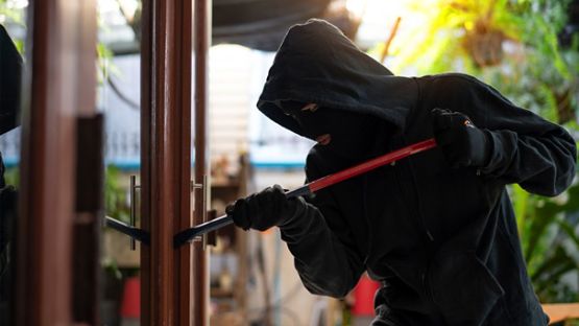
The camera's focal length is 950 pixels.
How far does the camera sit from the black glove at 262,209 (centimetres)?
Roughly 220.0 centimetres.
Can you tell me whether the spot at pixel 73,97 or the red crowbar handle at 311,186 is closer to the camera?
The spot at pixel 73,97 is closer to the camera.
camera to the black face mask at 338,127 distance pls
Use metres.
Maybe 2.408 metres.
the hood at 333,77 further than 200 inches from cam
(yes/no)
No.
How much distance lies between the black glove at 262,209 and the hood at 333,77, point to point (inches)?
Looks like 15.3 inches.
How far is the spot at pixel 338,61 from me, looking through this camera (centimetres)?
237.3 centimetres, roughly.
